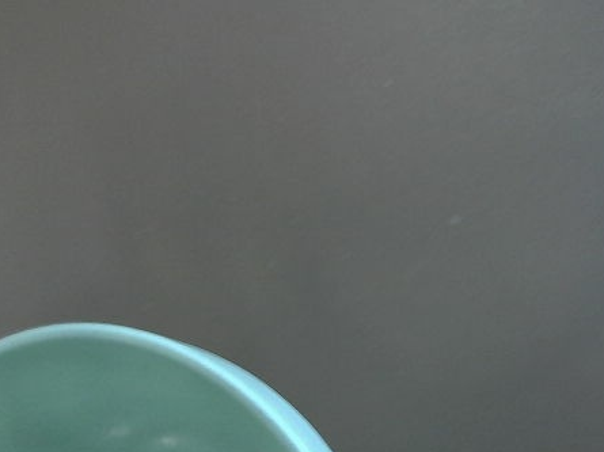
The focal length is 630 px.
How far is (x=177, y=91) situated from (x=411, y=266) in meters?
0.13

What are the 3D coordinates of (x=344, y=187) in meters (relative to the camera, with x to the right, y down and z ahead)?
(0.016, -0.014, 0.237)

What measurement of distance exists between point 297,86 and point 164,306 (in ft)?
0.34

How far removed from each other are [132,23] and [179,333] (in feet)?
0.47

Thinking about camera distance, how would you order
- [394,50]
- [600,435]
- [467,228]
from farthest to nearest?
[394,50] → [467,228] → [600,435]

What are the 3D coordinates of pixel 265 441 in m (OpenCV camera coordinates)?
(-0.012, 0.068, 0.197)

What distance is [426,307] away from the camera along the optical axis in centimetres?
21.6

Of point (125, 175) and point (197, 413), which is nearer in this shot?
point (197, 413)

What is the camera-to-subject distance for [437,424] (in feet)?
0.67

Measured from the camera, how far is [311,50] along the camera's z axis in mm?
258

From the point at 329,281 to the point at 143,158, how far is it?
9.8 cm

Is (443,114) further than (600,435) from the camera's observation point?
Yes

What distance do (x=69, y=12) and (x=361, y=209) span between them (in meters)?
0.17

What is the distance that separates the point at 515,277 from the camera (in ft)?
0.69

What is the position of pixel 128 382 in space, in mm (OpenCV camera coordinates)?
(-55, 50, 200)

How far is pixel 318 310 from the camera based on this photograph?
226 millimetres

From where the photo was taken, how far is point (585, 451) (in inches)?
7.44

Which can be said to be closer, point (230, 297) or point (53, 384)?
point (53, 384)

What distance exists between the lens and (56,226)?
27.0 centimetres

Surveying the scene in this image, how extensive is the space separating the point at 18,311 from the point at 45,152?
0.07m

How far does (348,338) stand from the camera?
220 millimetres

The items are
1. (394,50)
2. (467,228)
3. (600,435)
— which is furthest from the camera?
(394,50)

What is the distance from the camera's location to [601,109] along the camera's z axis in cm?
21.8
